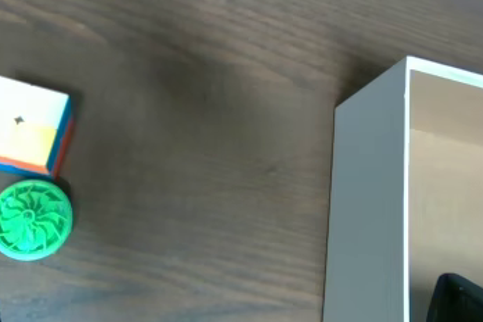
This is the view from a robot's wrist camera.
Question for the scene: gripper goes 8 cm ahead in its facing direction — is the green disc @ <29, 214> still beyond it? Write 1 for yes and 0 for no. 1
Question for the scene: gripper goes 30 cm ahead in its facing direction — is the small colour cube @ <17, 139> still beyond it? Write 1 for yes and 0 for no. 0
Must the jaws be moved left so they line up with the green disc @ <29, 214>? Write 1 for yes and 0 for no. 1
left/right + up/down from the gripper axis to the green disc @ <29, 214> left 11.4 cm, down 9.9 cm
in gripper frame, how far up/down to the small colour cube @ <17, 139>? down 5.0 cm
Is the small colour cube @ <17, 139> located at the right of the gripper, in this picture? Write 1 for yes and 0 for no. 0
